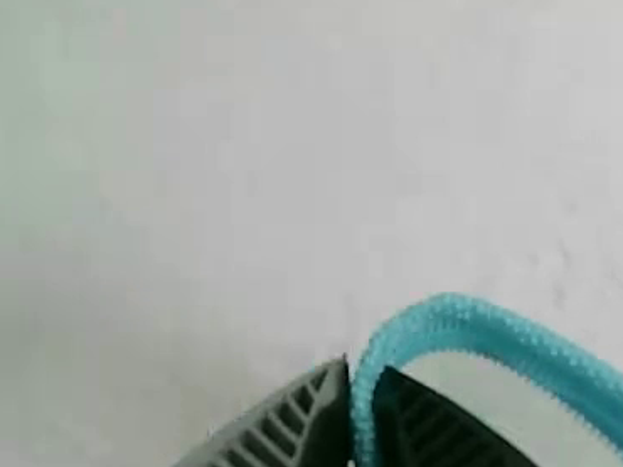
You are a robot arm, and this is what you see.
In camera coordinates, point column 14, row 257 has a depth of 14.0 inches.
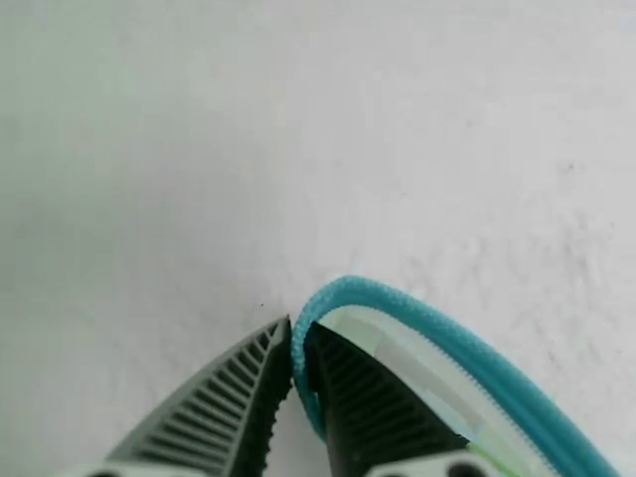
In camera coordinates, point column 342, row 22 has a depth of 13.7 inches.
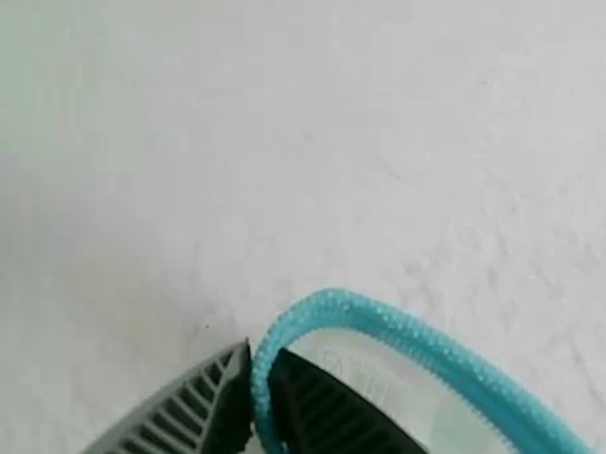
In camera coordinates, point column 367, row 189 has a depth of 12.9 inches.
